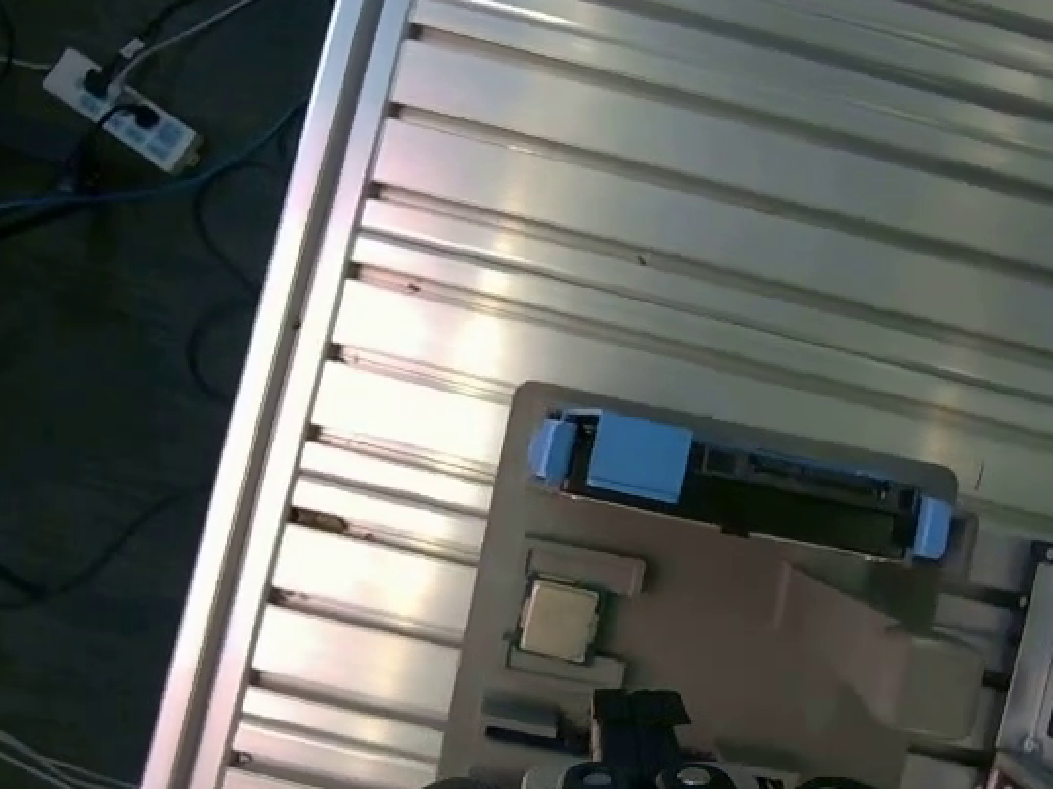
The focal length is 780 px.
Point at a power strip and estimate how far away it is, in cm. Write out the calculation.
Position in the image: (167, 143)
Endpoints: (110, 134), (137, 94)
Span in pixels = √((137 − 110)² + (134 − 94)²) = 48 px
Actual span ≈ 7.4 cm
Depth = focal length × actual span / span in pixels = 780 × 7.4 / 48 = 120.2 cm
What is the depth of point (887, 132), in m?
0.377
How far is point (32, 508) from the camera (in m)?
1.186
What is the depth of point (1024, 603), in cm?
37.3
